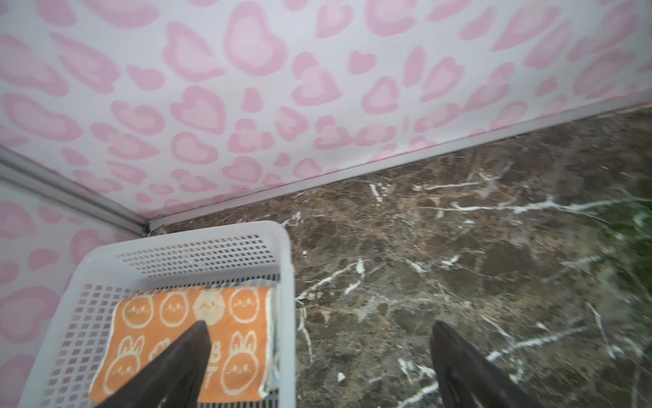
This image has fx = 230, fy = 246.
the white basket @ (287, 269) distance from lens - 28.4 centimeters
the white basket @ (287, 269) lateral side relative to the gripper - left
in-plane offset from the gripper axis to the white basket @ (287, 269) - left by 3.4 centimeters, down by 10.7 centimeters
